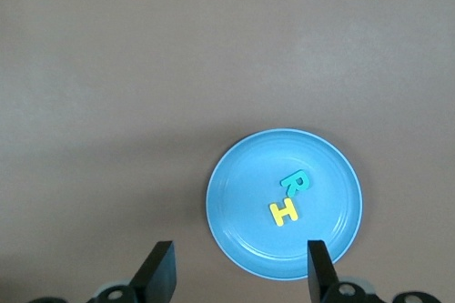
The axial distance from the jaws to the blue plate at column 285, row 190 is 29 cm.
Seen from the wrist camera, the blue plate at column 285, row 190 is offset from the fingertips by 4 cm to the right.
